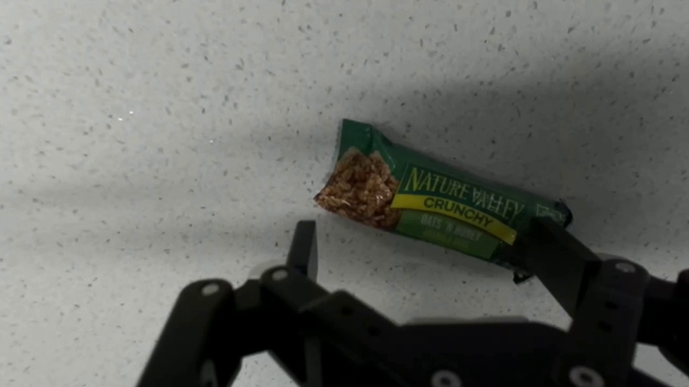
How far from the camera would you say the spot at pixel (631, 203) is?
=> 0.220 m
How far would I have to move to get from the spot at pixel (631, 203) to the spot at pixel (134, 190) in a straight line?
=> 0.277 m
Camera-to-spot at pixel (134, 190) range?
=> 0.217 m
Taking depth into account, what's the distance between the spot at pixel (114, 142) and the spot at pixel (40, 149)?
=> 0.040 m
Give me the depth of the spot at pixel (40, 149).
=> 0.207 m
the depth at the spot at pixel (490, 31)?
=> 0.185 m
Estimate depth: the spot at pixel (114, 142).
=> 0.206 m
